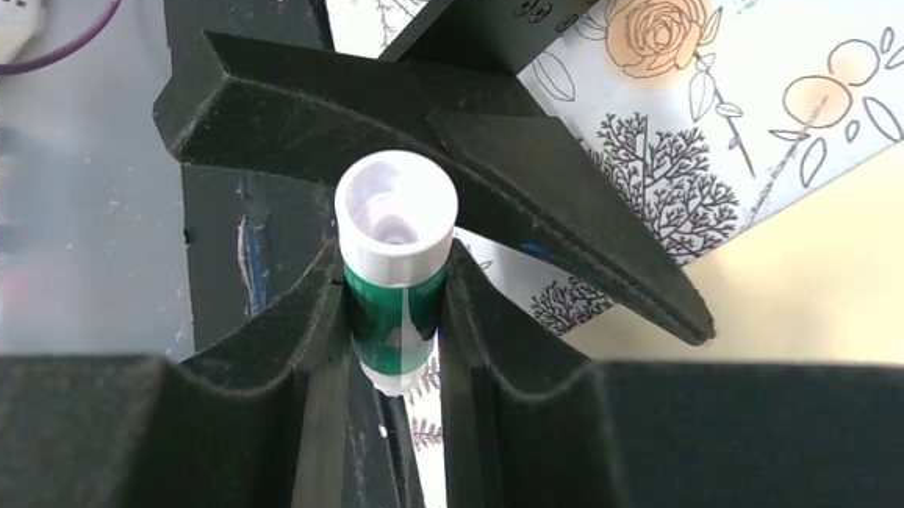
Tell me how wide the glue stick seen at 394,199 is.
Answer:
To fit around the glue stick seen at 394,199, the fingers should spread 0.018 meters.
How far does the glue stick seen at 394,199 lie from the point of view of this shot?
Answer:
From the viewpoint of this photo, the glue stick seen at 394,199 is 0.103 meters away.
